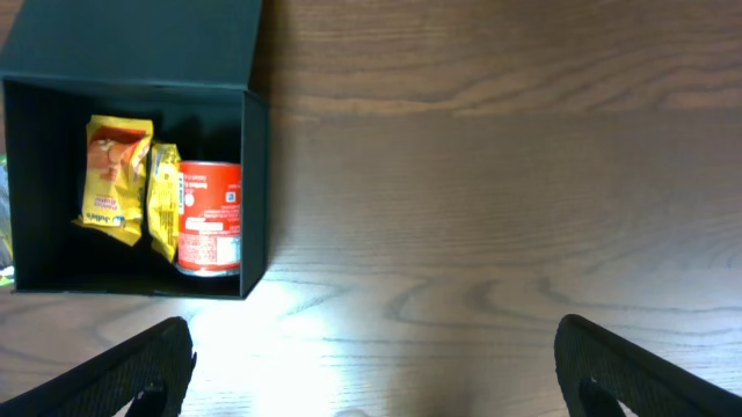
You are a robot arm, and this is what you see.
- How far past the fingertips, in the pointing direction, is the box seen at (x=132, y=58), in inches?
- 9.9 inches
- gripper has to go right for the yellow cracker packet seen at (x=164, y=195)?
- no
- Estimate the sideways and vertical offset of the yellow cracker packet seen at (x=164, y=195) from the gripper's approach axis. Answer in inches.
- left 7.6 inches and down 2.6 inches
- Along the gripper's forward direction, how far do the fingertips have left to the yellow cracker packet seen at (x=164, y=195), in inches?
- 9.9 inches
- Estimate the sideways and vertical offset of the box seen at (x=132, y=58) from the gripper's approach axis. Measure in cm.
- left 19.2 centimetres and up 5.5 centimetres
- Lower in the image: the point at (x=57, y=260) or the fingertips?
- the fingertips
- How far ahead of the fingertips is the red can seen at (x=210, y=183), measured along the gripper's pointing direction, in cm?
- 23.5 centimetres
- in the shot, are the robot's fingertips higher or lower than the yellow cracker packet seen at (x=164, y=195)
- lower
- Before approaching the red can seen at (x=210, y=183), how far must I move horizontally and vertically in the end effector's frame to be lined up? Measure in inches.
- left 5.5 inches and down 1.8 inches
